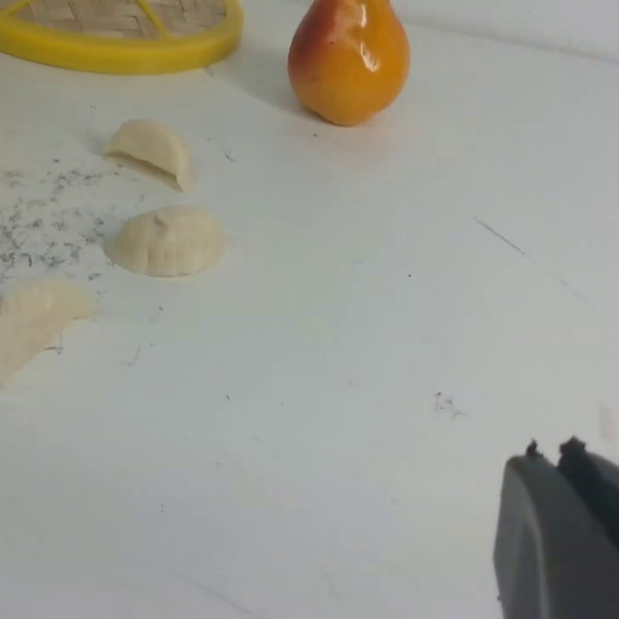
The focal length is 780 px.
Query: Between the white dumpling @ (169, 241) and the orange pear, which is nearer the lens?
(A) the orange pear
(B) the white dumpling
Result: (B)
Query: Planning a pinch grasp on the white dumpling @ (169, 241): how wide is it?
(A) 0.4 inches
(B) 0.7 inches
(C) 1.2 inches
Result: (C)
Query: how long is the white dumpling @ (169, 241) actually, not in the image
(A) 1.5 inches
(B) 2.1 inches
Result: (B)
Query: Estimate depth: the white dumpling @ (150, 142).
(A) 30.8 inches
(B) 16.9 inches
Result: (B)
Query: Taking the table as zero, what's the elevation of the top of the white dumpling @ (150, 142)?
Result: 1.0 inches
